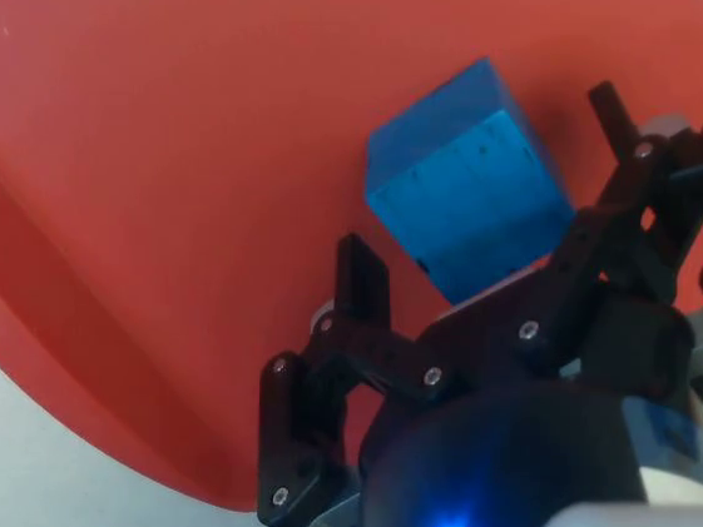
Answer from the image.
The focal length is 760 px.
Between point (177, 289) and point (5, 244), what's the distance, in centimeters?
6.2
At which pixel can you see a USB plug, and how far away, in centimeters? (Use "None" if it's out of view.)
None
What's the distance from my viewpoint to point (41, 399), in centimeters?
29.5
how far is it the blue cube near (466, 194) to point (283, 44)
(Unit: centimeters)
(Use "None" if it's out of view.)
8.1
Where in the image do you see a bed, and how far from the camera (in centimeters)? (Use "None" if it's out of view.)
None
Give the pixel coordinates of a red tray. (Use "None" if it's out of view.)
(157, 153)
